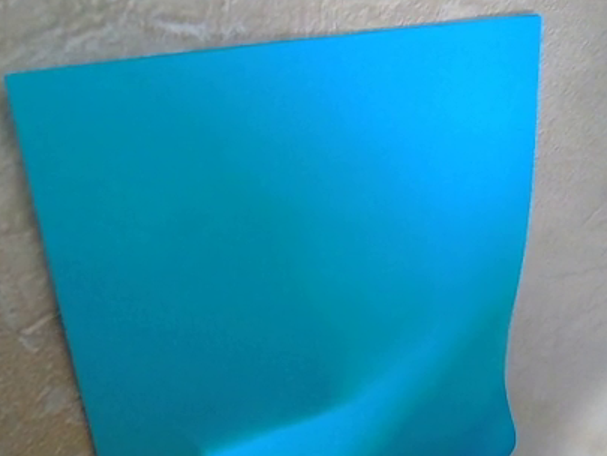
<question>I'd like the distance from the camera to the teal sheet located at <281, 236>. A rough figure will do.</question>
<answer>It's 9 centimetres away.</answer>
<question>So how far away from us is the surface at <487, 384> in this picture? A rough figure will do.</question>
<answer>14 centimetres.</answer>
<question>depth from camera for the surface at <287, 119>
A rough figure will do.</question>
<answer>Maybe 8 centimetres.</answer>
<question>Please estimate how far the teal sheet located at <281, 236> lies from the surface at <161, 56>. A rough figure will do.</question>
<answer>Estimated: 3 centimetres.</answer>
<question>More than 5 centimetres between the camera and the surface at <137, 224>? Return a boolean.</question>
<answer>True</answer>
<question>Looking at this photo, what's the depth of the surface at <161, 56>? A rough figure will do.</question>
<answer>I'd say 7 centimetres.</answer>
